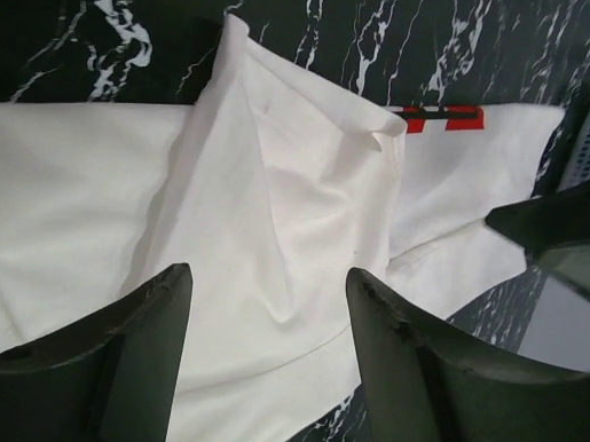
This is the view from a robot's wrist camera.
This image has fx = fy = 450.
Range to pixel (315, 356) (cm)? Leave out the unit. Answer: 33.0
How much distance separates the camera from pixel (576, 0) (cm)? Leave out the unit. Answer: 54.7
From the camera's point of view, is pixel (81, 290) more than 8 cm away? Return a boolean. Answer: true
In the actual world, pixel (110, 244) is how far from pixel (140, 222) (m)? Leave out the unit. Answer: 0.017
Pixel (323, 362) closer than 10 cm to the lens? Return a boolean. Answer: false
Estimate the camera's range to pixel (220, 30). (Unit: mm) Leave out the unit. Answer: 217
